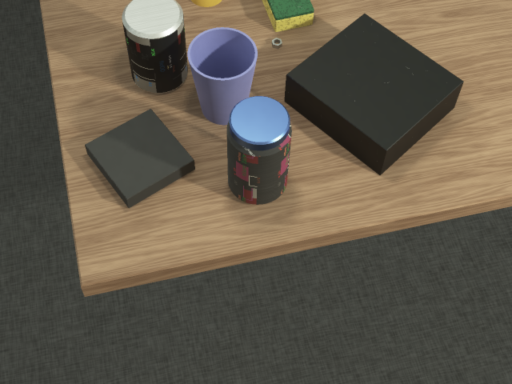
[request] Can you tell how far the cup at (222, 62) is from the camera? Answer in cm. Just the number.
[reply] 100.9
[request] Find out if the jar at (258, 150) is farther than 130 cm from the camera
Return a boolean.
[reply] false
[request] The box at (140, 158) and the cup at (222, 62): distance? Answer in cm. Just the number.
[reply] 16.1
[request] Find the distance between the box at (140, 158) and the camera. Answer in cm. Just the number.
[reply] 96.4
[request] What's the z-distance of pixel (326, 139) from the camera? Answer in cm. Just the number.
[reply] 100.9
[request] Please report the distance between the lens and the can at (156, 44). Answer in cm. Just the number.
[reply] 96.2
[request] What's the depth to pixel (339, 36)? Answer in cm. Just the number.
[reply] 102.9
